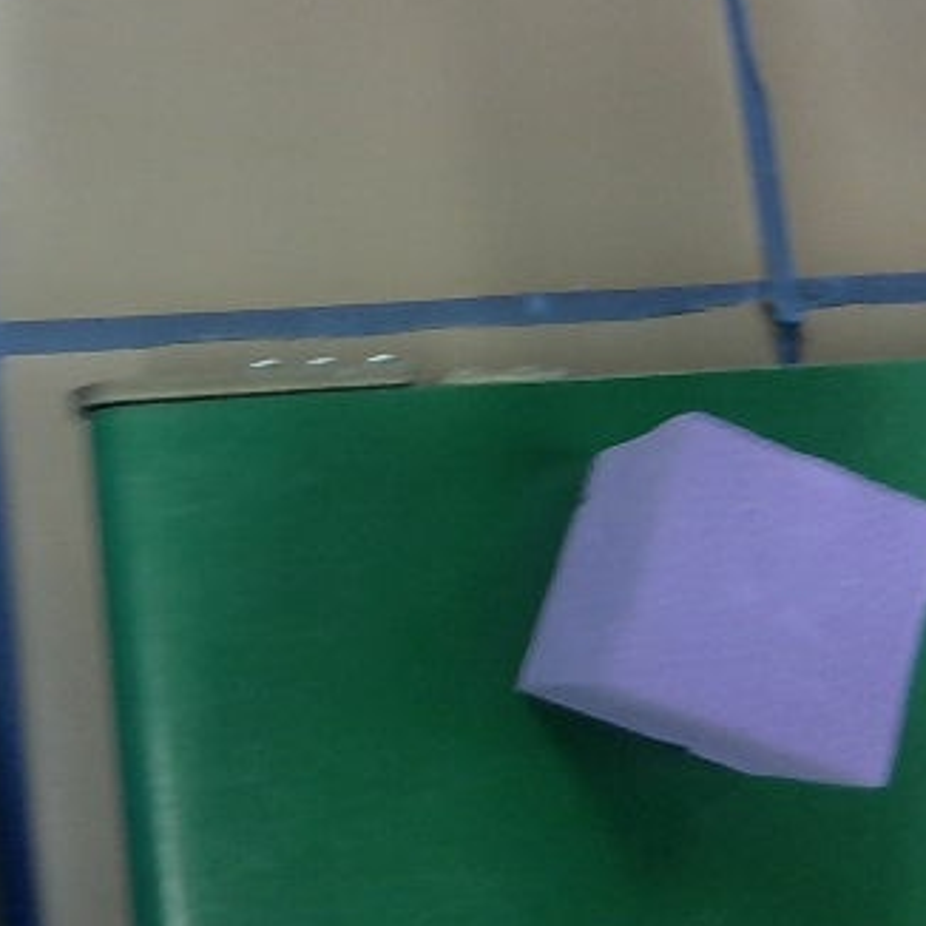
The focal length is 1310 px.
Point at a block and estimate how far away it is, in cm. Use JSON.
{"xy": [742, 597], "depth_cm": 27.8}
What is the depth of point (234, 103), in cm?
40.3
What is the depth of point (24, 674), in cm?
36.7
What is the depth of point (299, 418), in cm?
31.6
